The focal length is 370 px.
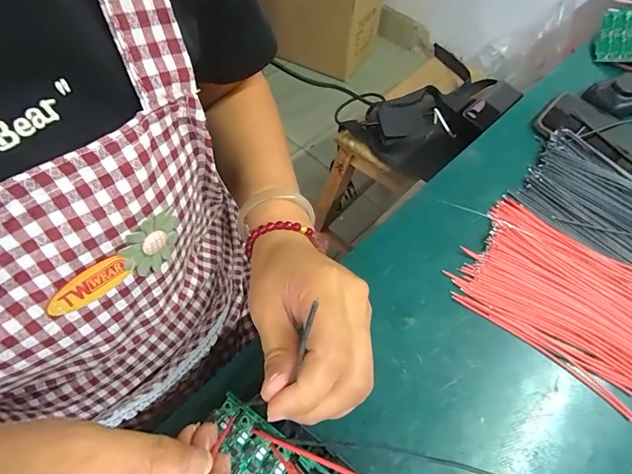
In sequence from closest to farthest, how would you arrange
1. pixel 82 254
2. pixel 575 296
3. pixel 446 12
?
pixel 82 254 → pixel 575 296 → pixel 446 12

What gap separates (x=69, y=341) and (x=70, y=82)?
0.424ft

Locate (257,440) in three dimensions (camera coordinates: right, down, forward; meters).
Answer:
(-0.035, 0.123, 0.223)

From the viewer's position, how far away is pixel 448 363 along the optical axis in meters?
0.274

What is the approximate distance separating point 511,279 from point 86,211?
30.0 cm

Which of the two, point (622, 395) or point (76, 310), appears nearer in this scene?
point (76, 310)

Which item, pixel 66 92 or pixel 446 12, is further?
pixel 446 12

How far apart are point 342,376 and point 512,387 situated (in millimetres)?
171

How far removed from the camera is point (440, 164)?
646mm

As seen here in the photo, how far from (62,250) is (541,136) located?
1.420 feet

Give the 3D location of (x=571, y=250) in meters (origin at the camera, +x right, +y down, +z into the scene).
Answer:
(0.223, 0.012, 0.318)

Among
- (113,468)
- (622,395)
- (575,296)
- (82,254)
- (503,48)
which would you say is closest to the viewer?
(113,468)

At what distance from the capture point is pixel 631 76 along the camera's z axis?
43.1 centimetres

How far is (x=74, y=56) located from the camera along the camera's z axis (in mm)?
157

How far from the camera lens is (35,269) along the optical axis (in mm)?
172

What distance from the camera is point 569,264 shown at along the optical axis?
30.7 centimetres

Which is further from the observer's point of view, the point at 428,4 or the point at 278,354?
the point at 428,4

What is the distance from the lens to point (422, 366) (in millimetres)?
272

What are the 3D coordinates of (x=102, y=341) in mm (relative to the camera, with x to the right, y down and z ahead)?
(-123, 60, 214)

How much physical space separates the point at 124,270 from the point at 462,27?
5.491 feet

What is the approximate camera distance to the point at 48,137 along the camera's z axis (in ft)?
0.531

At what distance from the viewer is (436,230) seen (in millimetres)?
327

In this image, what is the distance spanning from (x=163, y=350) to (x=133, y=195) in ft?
0.531
